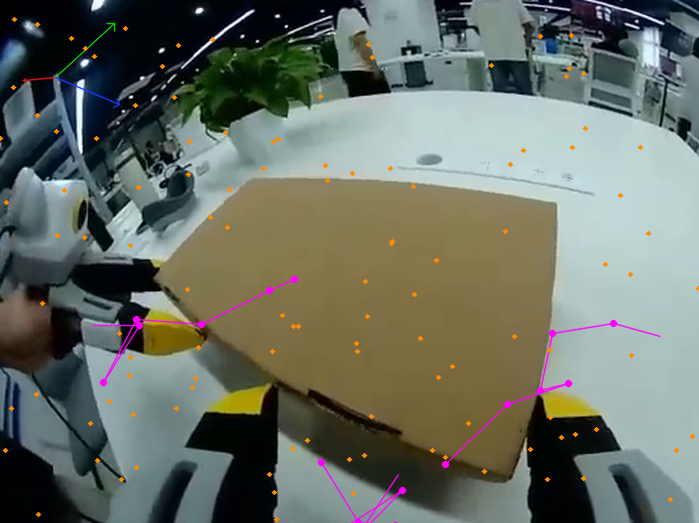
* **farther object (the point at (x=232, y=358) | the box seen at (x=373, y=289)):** The point at (x=232, y=358).
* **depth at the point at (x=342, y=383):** 10.1 centimetres.
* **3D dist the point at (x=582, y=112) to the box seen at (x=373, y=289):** 82.7 centimetres.
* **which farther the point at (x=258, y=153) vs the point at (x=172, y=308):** The point at (x=258, y=153).
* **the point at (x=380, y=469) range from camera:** 14.3 centimetres.
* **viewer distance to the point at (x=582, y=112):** 48.5 centimetres.
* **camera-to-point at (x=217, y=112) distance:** 46.7 centimetres.
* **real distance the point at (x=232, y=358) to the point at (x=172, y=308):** 16.7 centimetres.
